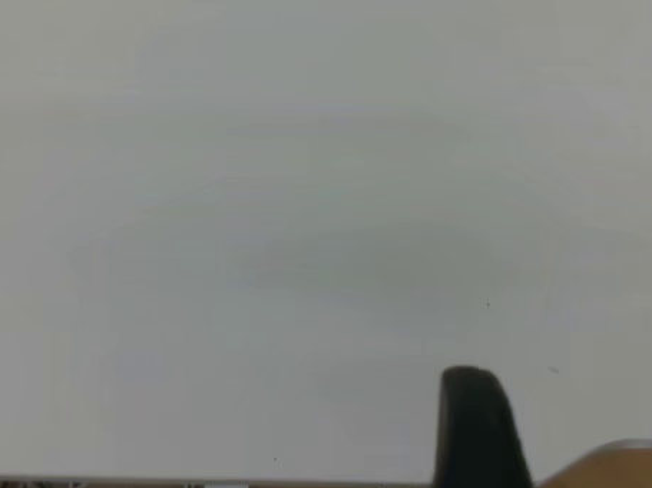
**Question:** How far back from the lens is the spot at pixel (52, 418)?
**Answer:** 48.3 cm

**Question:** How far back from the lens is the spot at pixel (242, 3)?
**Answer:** 59.0 cm

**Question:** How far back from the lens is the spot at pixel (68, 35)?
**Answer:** 58.7 cm

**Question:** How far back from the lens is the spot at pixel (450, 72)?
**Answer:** 56.0 cm

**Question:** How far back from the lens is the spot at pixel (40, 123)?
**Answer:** 56.0 cm

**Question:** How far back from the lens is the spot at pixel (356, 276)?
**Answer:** 50.7 cm

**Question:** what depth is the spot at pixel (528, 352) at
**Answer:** 48.4 cm

